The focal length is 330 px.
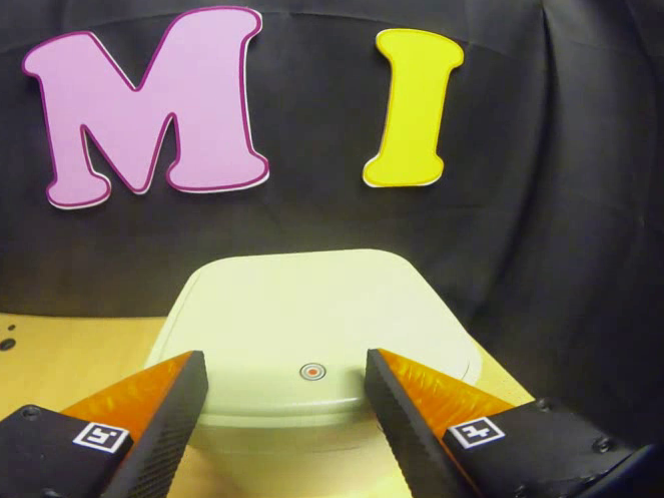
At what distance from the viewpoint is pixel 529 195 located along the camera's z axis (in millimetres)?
622

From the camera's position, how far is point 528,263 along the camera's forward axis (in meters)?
0.658

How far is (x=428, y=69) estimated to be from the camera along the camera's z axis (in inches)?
16.27

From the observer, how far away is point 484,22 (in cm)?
38.4

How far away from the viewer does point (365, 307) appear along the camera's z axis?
0.763 feet

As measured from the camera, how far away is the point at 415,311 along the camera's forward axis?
0.228 meters

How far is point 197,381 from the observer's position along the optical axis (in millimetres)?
132

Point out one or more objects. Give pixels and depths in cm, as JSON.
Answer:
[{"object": "closed lid", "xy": [320, 323], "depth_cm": 21.2}]

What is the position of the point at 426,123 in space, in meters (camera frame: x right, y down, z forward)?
(0.159, -0.222, 0.469)

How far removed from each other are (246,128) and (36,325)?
72.2 cm

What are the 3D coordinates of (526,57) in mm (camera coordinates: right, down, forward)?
(414, -405, 440)

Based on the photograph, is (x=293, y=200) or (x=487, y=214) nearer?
(x=293, y=200)

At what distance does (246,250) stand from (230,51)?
0.348 meters

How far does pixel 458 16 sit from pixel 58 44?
62.0 centimetres

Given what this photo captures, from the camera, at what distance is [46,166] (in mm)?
320

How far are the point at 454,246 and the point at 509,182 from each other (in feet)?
0.642

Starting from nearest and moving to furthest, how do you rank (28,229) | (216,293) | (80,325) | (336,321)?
(336,321) < (216,293) < (28,229) < (80,325)

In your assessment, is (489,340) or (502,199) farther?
(489,340)
